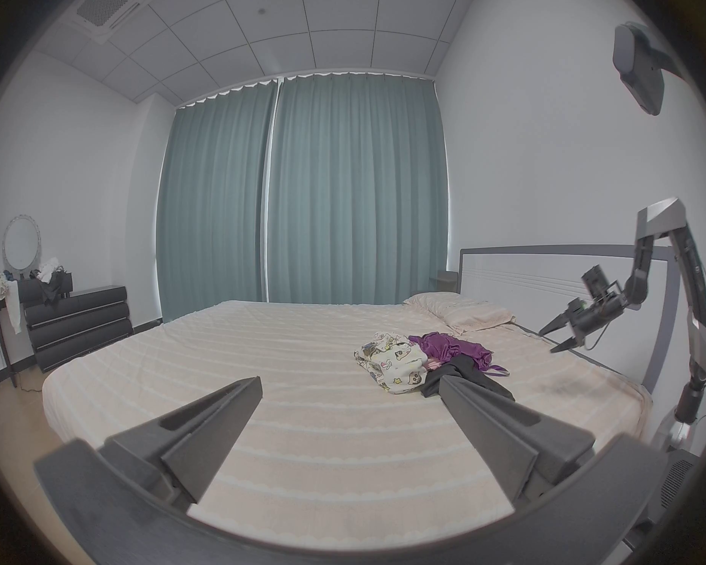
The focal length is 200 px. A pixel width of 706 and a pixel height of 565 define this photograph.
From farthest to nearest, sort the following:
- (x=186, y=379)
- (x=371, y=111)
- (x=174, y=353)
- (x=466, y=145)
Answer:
1. (x=371, y=111)
2. (x=466, y=145)
3. (x=174, y=353)
4. (x=186, y=379)

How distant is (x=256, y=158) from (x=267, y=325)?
171.7 centimetres

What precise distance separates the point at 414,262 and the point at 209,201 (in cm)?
223.6

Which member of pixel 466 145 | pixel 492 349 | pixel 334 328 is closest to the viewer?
pixel 492 349

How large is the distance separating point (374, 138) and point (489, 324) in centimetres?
188.1

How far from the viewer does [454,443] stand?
1.001 feet

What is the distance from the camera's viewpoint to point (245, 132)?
5.333 ft

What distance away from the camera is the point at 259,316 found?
3.731 ft

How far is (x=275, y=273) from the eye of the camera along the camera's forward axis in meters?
1.83

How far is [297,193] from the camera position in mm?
1739

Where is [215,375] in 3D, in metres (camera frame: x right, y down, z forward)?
(-0.434, 0.295, 0.503)

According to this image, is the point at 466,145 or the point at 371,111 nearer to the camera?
the point at 466,145

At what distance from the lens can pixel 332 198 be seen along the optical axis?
69.10 inches

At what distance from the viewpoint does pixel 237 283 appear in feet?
5.99

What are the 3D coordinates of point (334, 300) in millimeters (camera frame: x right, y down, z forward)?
(-181, 169, 1875)

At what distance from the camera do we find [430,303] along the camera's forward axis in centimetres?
125.3

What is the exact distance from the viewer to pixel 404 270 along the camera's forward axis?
1883 mm

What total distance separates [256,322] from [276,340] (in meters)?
0.30

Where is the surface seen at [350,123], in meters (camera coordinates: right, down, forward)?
(-0.015, -1.599, 1.657)

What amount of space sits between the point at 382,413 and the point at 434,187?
6.502 ft

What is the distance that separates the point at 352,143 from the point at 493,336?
196.5 cm

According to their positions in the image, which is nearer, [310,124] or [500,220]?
[500,220]

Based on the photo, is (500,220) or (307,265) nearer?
(500,220)
